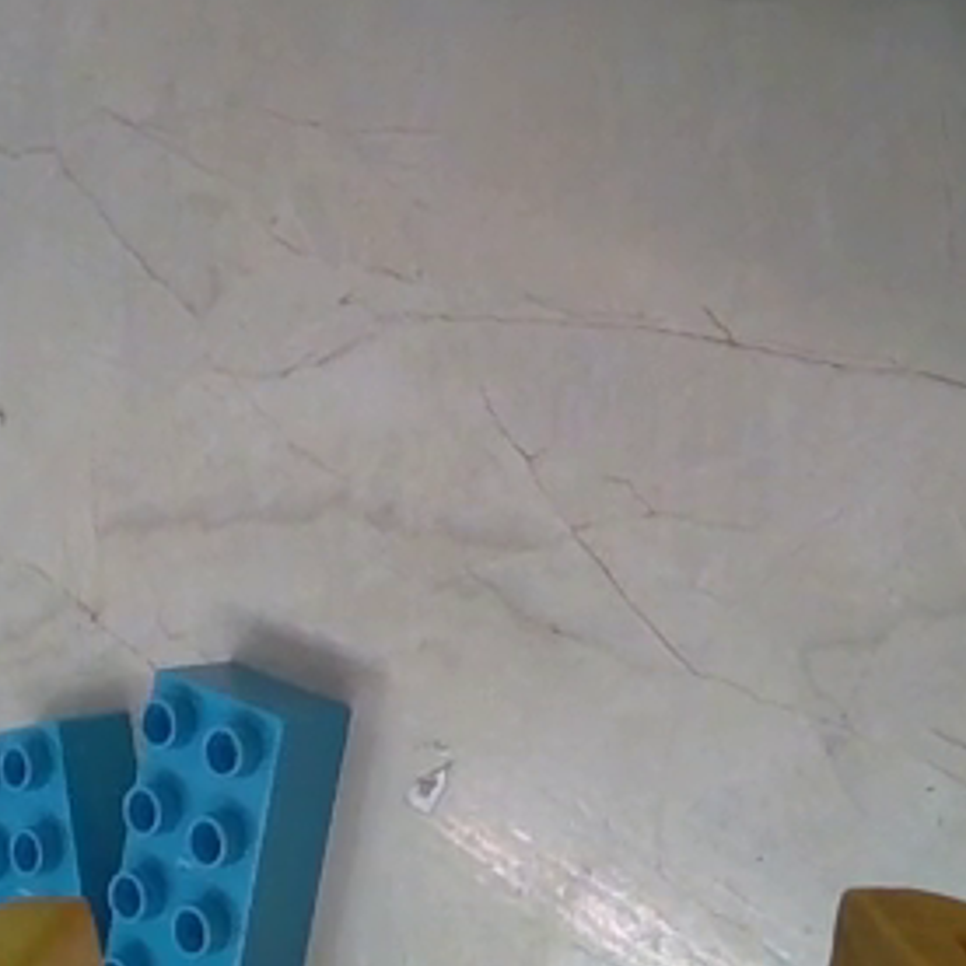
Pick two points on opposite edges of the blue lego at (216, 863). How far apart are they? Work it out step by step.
Actual size ≈ 3.5 cm
Opposite edges: (128, 848), (318, 882)
Size in pixels = √((318 - 128)² + (882 - 848)²) = 193 px
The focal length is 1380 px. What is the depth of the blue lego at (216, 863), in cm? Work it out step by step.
Distance from the camera = focal length × actual size / size in pixels = 1380 × 3.5 / 193 = 25.0 cm
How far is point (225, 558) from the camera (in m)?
0.27
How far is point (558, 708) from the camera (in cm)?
22.5
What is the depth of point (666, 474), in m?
0.22
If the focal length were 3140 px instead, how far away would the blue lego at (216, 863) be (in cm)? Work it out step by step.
Distance from the camera = focal length × actual size / size in pixels = 3140 × 3.5 / 193 = 56.9 cm
